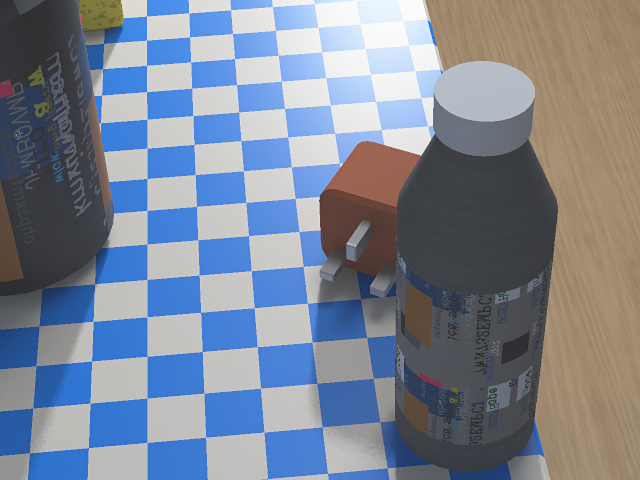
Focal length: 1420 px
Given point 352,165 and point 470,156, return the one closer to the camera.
point 470,156

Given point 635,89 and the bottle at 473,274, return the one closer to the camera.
bottle at 473,274

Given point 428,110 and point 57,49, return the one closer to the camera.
point 57,49

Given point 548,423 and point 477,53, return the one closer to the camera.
point 548,423

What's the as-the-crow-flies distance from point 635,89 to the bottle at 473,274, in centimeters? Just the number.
174.7

